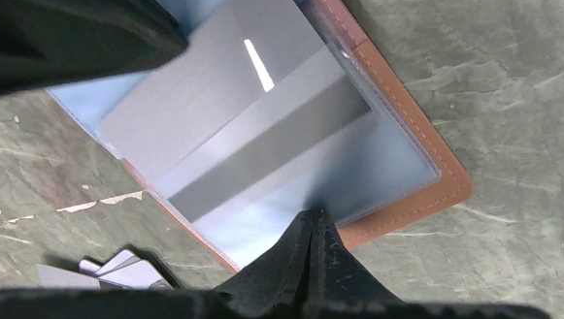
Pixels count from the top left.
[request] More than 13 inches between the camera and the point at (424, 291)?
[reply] No.
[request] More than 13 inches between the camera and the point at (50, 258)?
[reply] No.
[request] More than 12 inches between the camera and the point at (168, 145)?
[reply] No.
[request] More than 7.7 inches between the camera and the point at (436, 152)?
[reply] No.
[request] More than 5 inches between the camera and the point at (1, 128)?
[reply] Yes.
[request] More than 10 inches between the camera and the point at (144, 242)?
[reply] No.
